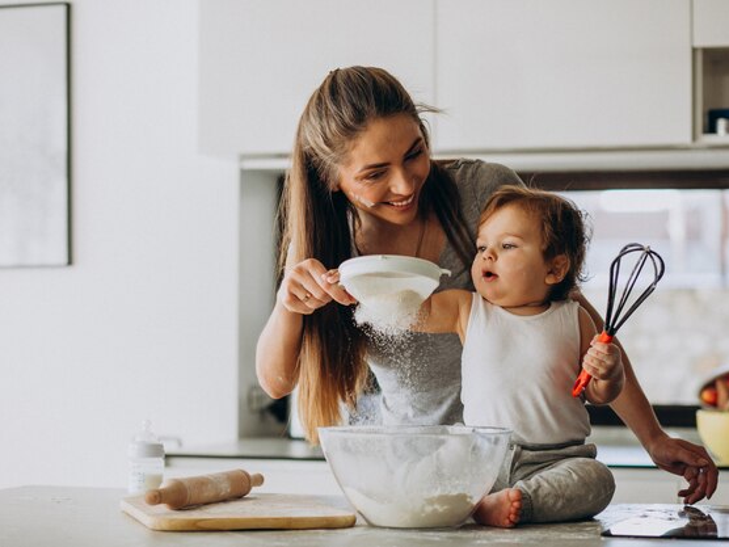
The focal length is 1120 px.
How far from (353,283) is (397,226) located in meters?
0.41

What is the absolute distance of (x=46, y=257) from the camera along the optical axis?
3021 mm

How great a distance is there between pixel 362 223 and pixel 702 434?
113 centimetres

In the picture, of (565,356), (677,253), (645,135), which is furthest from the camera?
(677,253)

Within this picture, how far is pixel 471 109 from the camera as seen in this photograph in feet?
8.71

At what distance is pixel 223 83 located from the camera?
2.75m

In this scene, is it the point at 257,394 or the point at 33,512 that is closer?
the point at 33,512

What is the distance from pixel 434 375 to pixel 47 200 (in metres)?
1.60

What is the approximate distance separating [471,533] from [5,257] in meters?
2.16

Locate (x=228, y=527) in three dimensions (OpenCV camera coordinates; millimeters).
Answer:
(-151, 283, 1246)

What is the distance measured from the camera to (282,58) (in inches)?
108

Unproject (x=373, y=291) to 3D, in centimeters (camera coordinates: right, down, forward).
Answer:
(1, 2, 144)

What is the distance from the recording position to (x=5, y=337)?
121 inches

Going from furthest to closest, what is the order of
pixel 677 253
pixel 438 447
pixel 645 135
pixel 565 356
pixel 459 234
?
1. pixel 677 253
2. pixel 645 135
3. pixel 459 234
4. pixel 565 356
5. pixel 438 447

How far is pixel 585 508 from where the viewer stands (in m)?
1.33

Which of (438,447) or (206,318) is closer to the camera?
(438,447)

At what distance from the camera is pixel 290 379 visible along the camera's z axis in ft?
5.64

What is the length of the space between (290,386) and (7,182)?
1.64 metres

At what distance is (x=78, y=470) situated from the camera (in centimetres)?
300

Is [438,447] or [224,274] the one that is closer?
[438,447]

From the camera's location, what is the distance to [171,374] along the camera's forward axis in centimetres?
295

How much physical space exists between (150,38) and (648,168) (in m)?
1.38

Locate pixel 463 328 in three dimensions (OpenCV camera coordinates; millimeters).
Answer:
(142, 79, 1614)
